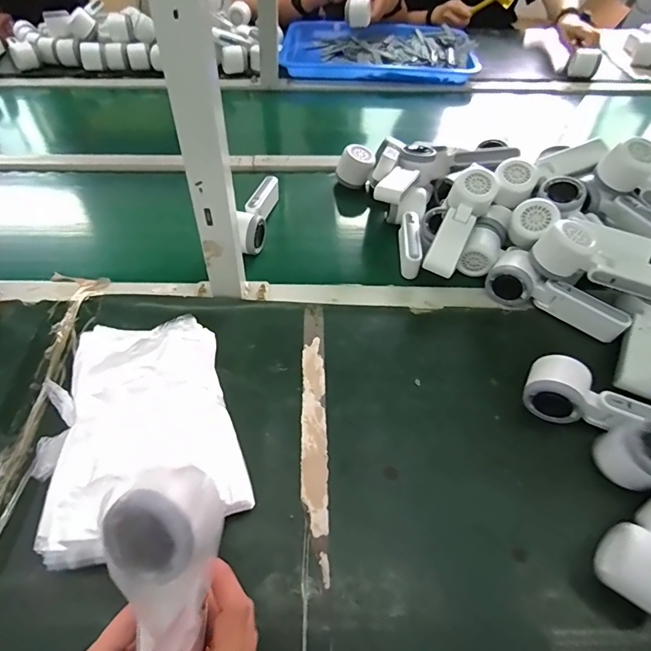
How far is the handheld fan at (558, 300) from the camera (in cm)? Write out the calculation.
Edges: (493, 264), (615, 340)
True span ≈ 18.6 cm
Apparent span = √((615 − 493)² + (340 − 264)²) = 144 px
Focal length ≈ 440 px
Distance from the camera = focal length × true span / apparent span = 440 × 18.6 / 144 = 56.8 cm
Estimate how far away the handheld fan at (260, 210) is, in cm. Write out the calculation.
Edges: (270, 175), (244, 254)
True span ≈ 12.9 cm
Apparent span = √((270 − 244)² + (254 − 175)²) = 83 px
Distance from the camera = focal length × true span / apparent span = 440 × 12.9 / 83 = 68.4 cm
